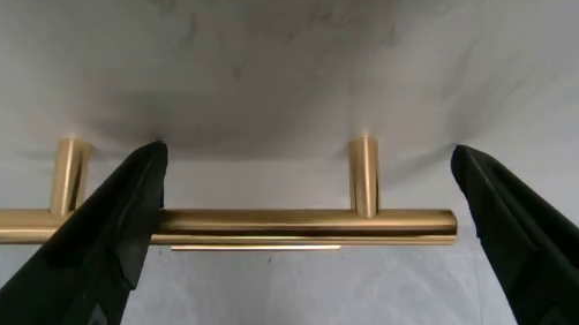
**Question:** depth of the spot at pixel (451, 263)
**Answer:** Roughly 0.538 m.

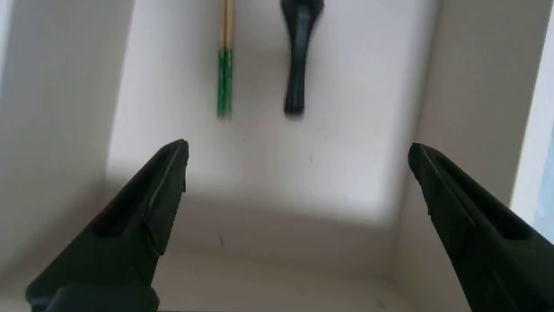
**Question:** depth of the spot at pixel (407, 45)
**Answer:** Roughly 0.339 m.

